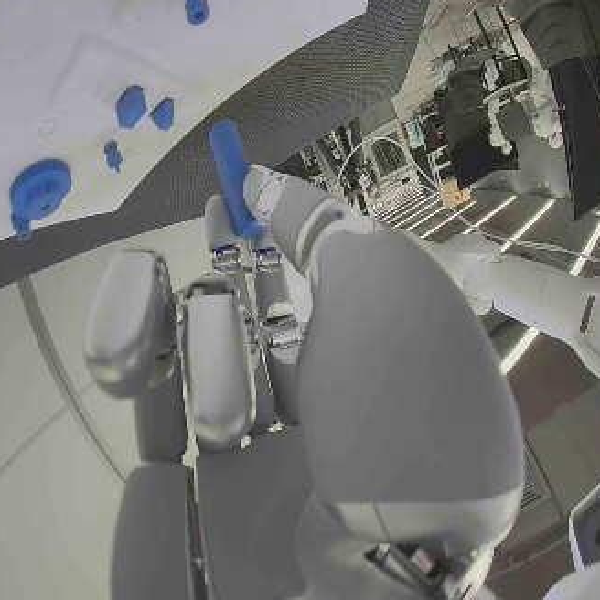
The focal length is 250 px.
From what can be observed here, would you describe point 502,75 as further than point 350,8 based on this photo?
Yes

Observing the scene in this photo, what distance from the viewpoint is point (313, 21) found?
0.156m

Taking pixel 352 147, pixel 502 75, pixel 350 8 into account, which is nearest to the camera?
pixel 350 8

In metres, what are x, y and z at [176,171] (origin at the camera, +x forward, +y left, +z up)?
(0.319, 0.184, 0.148)

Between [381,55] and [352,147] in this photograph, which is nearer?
[381,55]

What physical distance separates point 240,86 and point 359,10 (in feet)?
0.430

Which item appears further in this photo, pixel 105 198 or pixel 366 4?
pixel 105 198

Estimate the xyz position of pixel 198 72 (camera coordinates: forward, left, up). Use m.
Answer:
(0.158, 0.086, 0.145)

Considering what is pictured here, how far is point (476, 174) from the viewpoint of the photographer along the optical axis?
2116mm

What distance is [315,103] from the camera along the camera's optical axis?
1.121 ft

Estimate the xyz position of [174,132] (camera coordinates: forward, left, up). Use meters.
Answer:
(0.222, 0.137, 0.140)

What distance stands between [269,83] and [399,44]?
19.0 centimetres

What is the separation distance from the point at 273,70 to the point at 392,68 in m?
0.234

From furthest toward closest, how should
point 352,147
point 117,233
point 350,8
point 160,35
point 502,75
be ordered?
point 502,75, point 352,147, point 117,233, point 350,8, point 160,35

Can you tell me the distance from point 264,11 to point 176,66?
7.2cm

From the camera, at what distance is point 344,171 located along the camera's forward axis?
70.0 centimetres

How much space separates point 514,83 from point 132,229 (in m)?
2.257

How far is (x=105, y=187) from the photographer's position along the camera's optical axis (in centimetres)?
22.6

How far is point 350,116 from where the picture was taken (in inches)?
18.23

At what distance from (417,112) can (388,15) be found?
9.648ft

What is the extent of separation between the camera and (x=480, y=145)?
1954 mm

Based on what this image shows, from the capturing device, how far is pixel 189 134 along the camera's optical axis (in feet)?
0.816

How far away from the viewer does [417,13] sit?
0.186 m
